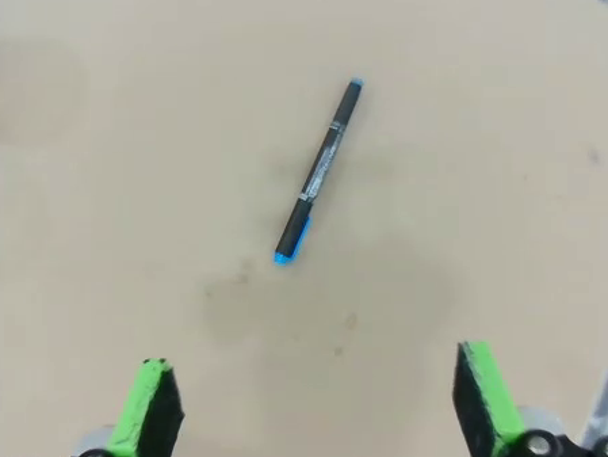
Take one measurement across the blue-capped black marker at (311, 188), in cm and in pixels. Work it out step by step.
Actual size ≈ 13.2 cm
Opposite edges: (281, 263), (357, 78)
Size in the image = √((357 - 281)² + (263 - 78)²) = 200 px
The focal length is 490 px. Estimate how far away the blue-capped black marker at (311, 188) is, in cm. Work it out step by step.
Distance = focal length × actual size / size in the image = 490 × 13.2 / 200 = 32.3 cm
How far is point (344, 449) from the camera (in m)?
0.340
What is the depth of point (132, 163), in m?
0.316
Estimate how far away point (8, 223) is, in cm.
31.4
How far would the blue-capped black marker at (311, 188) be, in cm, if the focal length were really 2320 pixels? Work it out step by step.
Distance = focal length × actual size / size in the image = 2320 × 13.2 / 200 = 153.1 cm
